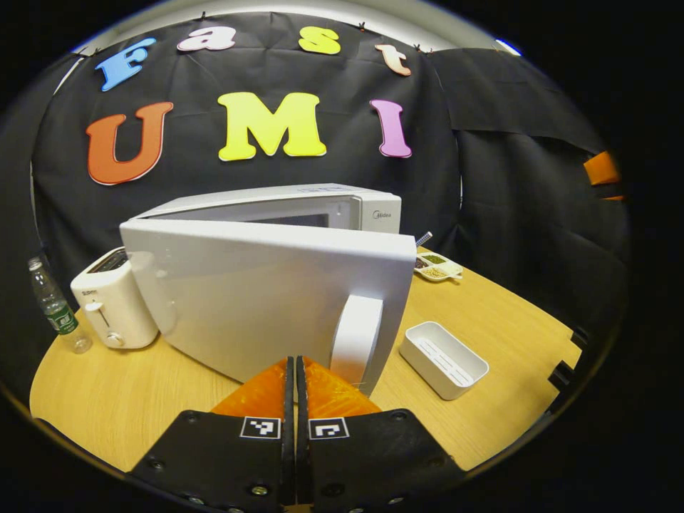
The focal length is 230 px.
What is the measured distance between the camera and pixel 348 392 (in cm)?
9.4

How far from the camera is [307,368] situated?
4.67 inches

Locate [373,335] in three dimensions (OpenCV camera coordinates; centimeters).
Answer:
(1.9, 4.9, 11.8)

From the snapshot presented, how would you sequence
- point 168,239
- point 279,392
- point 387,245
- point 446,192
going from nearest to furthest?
point 279,392
point 387,245
point 168,239
point 446,192

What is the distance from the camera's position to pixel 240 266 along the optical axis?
146 mm

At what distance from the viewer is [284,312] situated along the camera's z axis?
0.505 ft

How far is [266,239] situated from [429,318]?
15.61 inches

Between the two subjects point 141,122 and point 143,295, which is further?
point 141,122

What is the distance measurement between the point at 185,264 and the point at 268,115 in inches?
26.22

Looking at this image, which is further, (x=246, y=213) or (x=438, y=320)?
(x=438, y=320)

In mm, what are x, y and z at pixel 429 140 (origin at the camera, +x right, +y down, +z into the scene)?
(409, -570, 830)

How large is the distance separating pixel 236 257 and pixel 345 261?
7.5 cm

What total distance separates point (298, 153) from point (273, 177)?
125 millimetres

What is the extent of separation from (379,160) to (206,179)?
605 mm

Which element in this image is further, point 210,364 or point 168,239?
point 210,364

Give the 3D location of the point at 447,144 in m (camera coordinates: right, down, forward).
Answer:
(0.529, -0.590, 0.876)

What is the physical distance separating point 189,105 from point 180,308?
0.69 m

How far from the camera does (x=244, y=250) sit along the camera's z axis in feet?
0.46

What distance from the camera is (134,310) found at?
0.754 ft

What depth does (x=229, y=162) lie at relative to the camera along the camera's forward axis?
0.56 metres

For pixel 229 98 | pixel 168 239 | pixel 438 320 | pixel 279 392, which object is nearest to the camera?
pixel 279 392

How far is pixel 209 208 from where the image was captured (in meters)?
0.24

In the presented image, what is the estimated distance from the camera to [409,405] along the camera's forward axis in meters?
0.23
